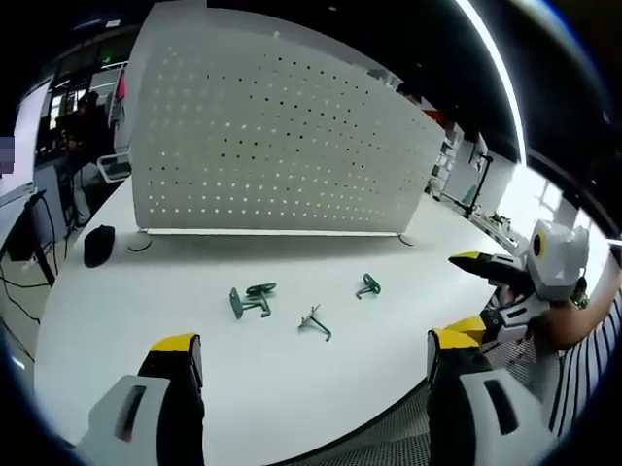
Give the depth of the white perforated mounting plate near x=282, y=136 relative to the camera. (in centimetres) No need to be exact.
32

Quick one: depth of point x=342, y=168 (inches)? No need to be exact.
16

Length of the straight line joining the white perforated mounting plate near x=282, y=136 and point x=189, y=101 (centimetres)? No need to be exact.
17

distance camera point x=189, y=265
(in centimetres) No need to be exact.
28

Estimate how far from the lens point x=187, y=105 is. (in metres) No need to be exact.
0.22

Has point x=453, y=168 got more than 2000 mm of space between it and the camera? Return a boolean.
true

